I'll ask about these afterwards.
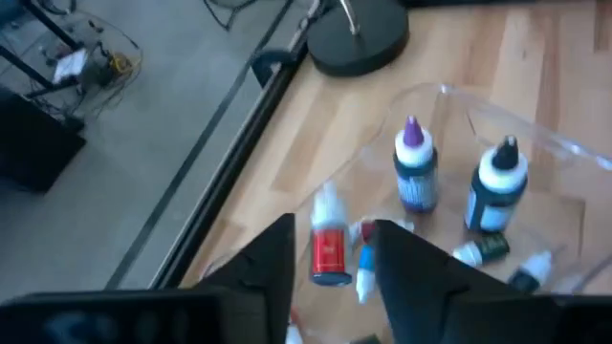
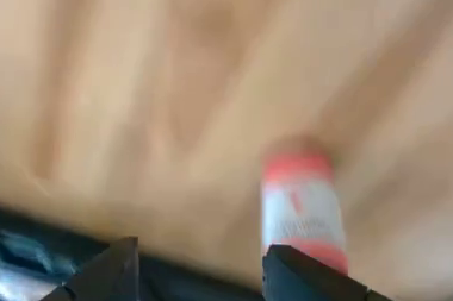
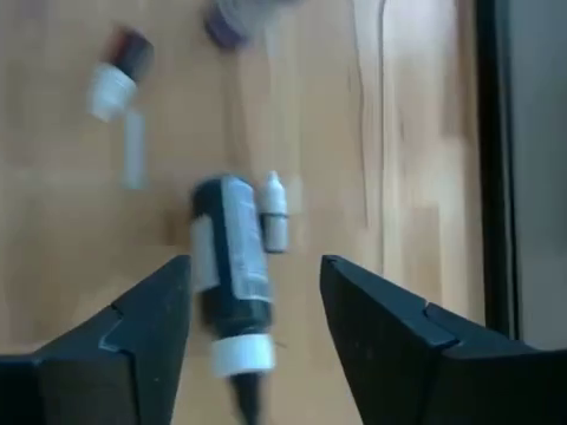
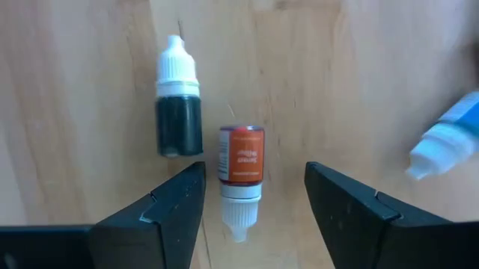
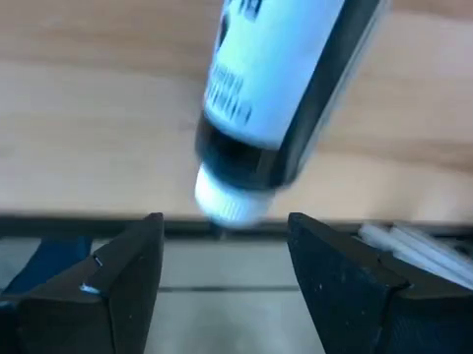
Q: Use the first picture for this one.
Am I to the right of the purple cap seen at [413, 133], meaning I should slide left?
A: no
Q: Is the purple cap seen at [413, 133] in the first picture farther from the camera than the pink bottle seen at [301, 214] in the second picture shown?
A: yes
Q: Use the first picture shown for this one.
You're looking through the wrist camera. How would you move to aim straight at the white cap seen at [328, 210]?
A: left: 0.003 m / up: 0.007 m
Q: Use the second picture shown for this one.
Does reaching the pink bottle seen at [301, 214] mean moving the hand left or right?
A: right
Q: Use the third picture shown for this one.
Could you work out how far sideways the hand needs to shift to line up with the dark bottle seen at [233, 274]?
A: left: 0.009 m
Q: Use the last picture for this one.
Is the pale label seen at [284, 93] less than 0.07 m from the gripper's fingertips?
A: yes
